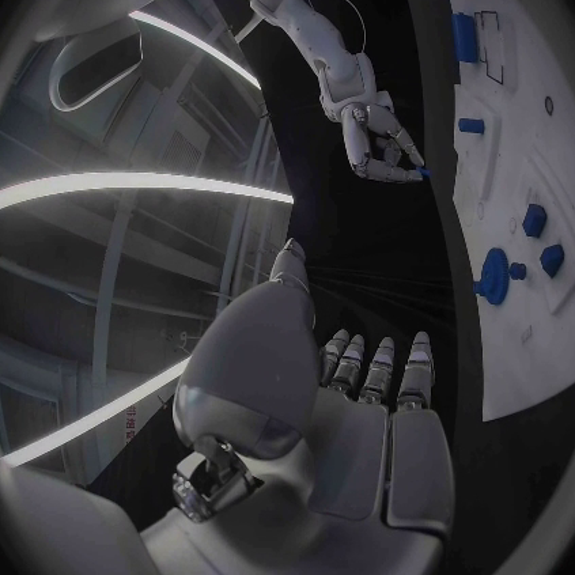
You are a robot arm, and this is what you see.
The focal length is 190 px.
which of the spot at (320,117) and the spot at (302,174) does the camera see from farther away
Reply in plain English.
Between the spot at (320,117) and the spot at (302,174), the greater distance from the camera belongs to the spot at (302,174).
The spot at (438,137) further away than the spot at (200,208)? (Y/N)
N
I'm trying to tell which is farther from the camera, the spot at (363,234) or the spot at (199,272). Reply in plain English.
Seen from the camera, of the spot at (363,234) and the spot at (199,272) the further one is the spot at (199,272).
